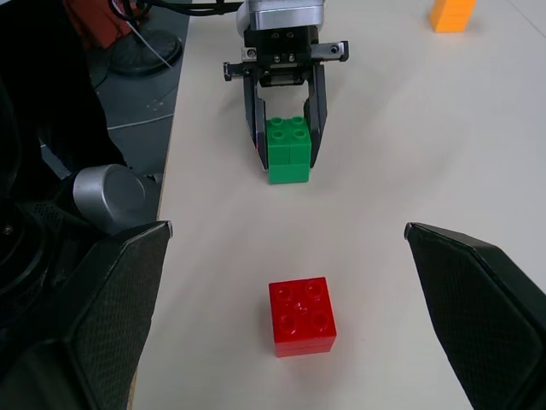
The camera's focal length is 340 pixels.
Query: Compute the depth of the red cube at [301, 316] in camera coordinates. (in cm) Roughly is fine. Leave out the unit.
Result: 17
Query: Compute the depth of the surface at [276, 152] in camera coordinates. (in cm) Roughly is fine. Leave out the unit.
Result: 23
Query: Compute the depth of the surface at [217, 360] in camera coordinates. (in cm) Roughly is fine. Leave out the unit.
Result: 19
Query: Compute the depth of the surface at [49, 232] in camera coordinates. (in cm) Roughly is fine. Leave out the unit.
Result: 31
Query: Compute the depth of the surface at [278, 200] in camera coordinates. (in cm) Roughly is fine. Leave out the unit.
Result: 25
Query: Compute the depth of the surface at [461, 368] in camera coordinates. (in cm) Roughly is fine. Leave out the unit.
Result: 7
